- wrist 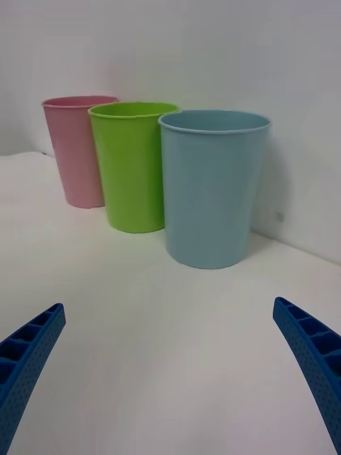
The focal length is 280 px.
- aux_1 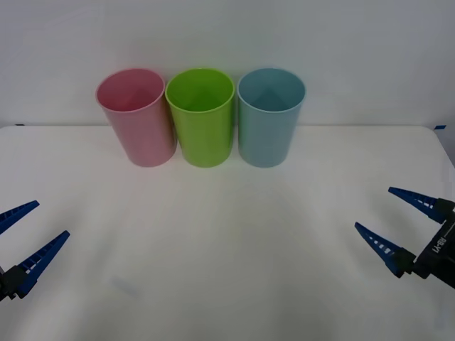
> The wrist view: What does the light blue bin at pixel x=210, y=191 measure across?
14.1 centimetres
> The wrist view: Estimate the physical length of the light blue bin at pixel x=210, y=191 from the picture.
26.8 centimetres
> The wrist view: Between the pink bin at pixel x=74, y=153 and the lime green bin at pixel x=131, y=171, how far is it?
17.0 centimetres
